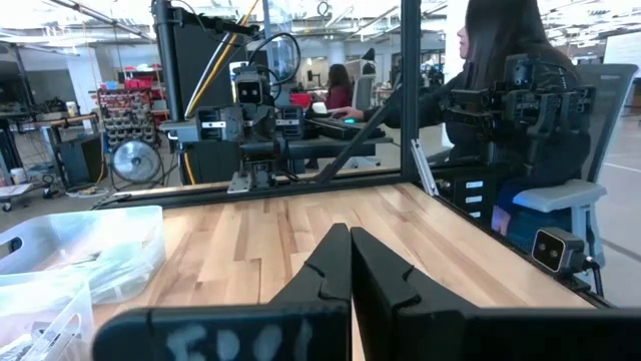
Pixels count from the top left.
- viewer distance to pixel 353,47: 358.9 cm.
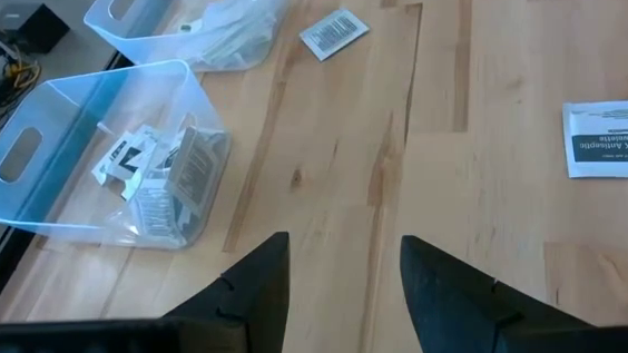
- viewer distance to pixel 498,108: 26.3 cm.
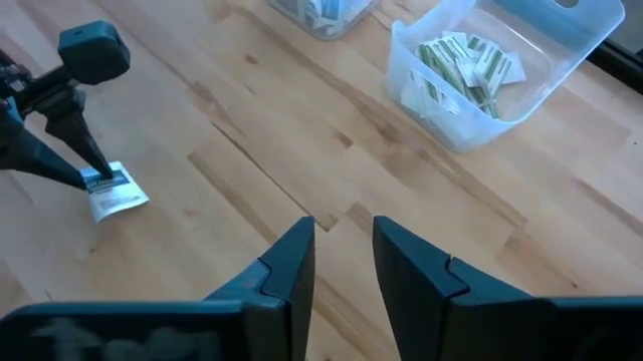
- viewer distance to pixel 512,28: 38.7 cm.
